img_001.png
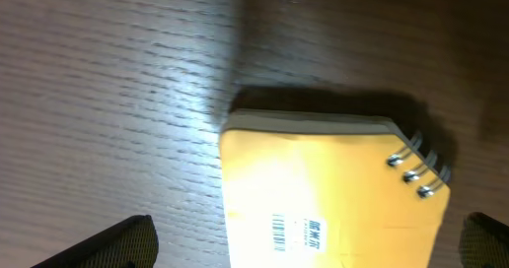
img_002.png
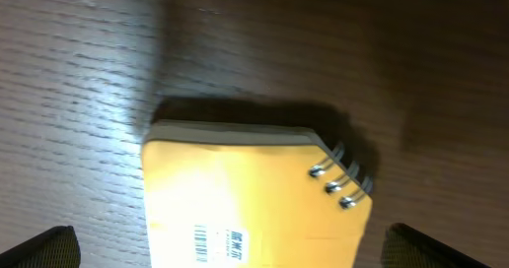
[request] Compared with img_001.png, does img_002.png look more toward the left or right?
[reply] Right.
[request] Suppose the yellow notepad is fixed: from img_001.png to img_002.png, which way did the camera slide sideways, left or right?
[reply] Right.
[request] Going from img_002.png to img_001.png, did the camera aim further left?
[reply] Yes.
